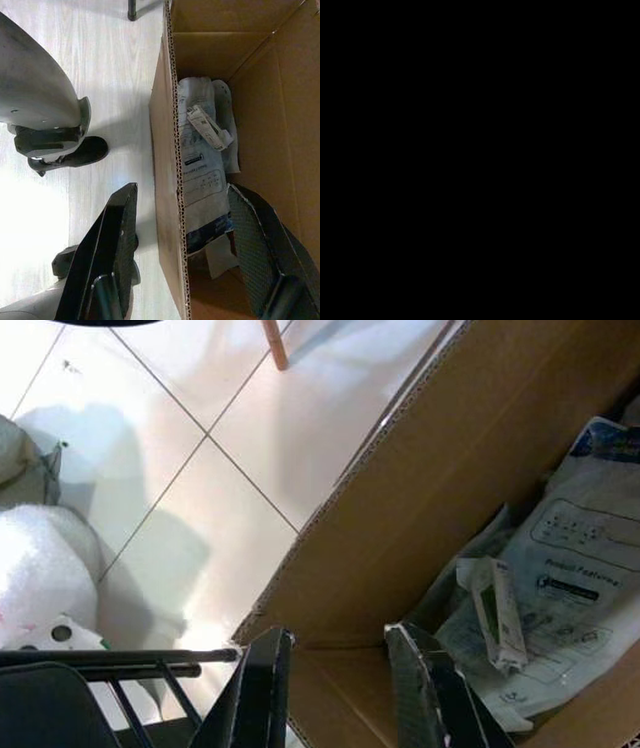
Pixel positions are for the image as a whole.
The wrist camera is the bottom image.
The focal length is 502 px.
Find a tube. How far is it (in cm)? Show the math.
Position in the image: (503, 617)
Edge pixels: (477, 621), (517, 605)
Size in pixels = √((517 - 477)² + (621 - 605)²) = 43 px
Real size ≈ 3.6 cm
Depth = focal length · real size / size in pixels = 502 · 3.6 / 43 = 42.0 cm
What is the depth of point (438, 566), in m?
0.492
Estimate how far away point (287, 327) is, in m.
0.835
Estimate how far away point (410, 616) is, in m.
0.513
